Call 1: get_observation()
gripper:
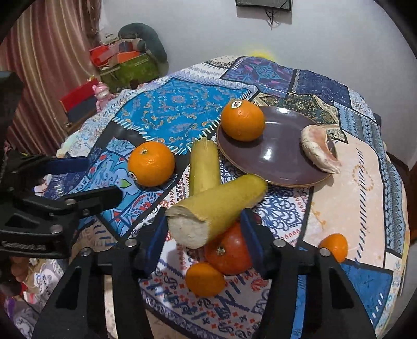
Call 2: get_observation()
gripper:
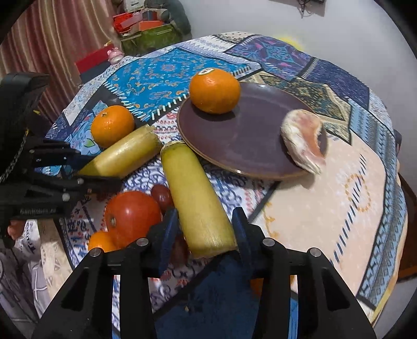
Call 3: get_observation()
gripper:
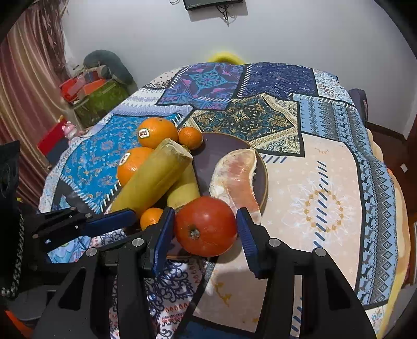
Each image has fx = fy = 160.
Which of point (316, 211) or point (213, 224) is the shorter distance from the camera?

point (213, 224)

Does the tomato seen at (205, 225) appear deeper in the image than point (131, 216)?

no

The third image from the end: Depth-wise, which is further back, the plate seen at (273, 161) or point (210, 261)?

plate seen at (273, 161)

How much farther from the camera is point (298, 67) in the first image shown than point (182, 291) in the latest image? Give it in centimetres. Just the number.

74.7

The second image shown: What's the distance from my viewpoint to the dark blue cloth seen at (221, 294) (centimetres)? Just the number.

10.0

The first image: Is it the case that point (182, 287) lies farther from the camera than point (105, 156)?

no

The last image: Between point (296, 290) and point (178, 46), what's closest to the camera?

point (296, 290)

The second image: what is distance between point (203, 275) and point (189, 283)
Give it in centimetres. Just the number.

1.3

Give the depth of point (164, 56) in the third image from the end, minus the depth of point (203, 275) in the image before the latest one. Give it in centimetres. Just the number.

108.5

